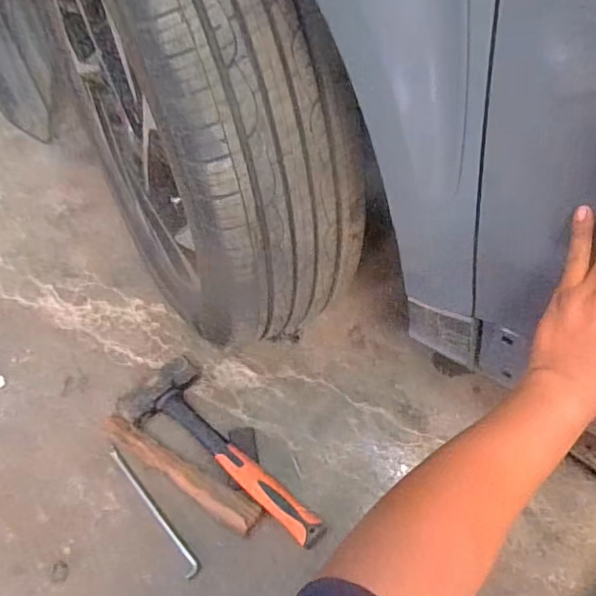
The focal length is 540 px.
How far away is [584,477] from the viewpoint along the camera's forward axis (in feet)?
2.45

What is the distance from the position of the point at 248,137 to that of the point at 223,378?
18.99 inches

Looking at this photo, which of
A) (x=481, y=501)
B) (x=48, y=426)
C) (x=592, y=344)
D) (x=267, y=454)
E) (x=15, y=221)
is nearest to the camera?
(x=481, y=501)

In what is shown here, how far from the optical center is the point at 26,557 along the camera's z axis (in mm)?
778

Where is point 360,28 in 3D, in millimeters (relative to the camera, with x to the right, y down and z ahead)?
(57, -218, 470)

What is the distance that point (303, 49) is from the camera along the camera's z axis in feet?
1.95

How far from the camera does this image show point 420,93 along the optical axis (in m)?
0.47

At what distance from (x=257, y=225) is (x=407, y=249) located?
0.17m

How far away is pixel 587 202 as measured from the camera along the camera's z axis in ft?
1.40

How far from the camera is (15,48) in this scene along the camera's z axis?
3.660 feet

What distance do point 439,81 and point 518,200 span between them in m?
0.12

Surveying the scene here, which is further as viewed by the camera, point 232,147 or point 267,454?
point 267,454

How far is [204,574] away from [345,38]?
67.4 cm

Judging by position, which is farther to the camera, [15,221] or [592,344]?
[15,221]

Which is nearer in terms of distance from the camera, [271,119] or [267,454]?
[271,119]

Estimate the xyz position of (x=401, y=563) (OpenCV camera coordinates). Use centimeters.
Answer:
(6.3, 16.1, 30.4)

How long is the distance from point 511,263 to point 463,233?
2.24 inches

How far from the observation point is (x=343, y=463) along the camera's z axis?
82.3cm

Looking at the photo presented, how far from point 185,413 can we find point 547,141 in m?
0.68

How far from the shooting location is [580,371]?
407 millimetres

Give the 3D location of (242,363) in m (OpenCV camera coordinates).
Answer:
(-0.090, 0.122, 0.982)

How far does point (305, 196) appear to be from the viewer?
2.108ft

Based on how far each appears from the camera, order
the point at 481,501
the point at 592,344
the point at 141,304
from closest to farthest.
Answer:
the point at 481,501
the point at 592,344
the point at 141,304
